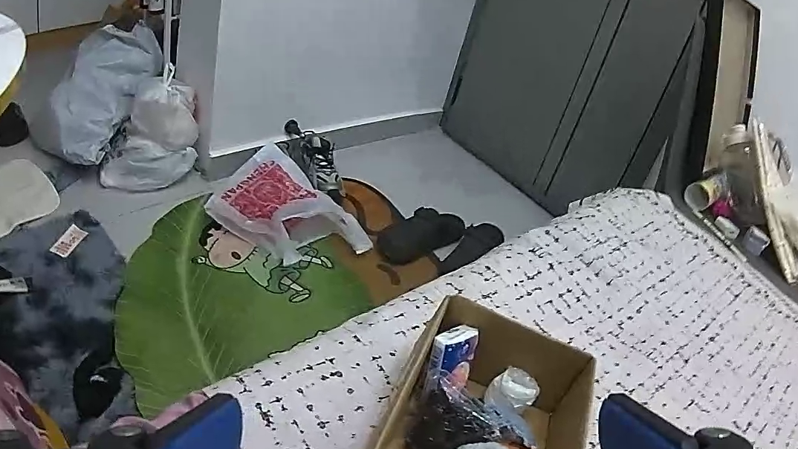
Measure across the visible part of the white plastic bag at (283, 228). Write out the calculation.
Real size ≈ 19.1 cm
Opposite edges: (264, 249), (319, 191)
Size in pixels = √((319 - 264)² + (249 - 191)²) = 80 px
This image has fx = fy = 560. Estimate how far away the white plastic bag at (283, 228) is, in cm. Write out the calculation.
Distance from the camera = focal length × real size / size in pixels = 560 × 19.1 / 80 = 133.7 cm
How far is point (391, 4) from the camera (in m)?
1.45
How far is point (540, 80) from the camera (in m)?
1.62
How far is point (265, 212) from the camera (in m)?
1.22
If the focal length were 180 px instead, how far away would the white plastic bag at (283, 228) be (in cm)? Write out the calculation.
Distance from the camera = focal length × real size / size in pixels = 180 × 19.1 / 80 = 43.0 cm
